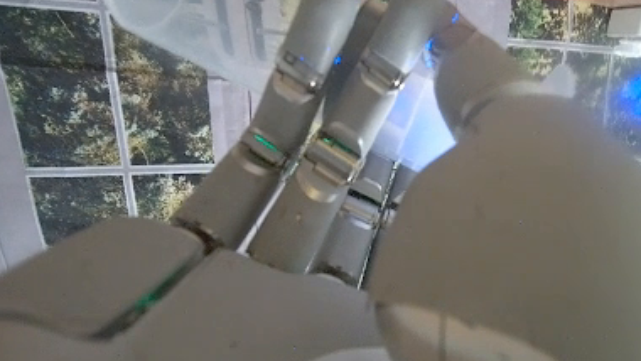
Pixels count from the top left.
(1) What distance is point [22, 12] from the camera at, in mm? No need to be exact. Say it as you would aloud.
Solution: five hundred twenty-two millimetres
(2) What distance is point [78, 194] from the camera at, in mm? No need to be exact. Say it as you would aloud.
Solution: five hundred ninety-one millimetres
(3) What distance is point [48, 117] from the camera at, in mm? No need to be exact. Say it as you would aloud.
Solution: five hundred fifty-seven millimetres
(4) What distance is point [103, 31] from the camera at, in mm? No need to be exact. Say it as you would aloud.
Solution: five hundred thirty-six millimetres
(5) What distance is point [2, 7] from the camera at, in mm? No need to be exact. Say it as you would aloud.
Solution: five hundred nineteen millimetres
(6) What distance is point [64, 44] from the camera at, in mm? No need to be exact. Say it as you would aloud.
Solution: five hundred thirty-five millimetres
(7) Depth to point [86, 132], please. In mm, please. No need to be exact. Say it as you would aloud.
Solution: five hundred sixty-eight millimetres
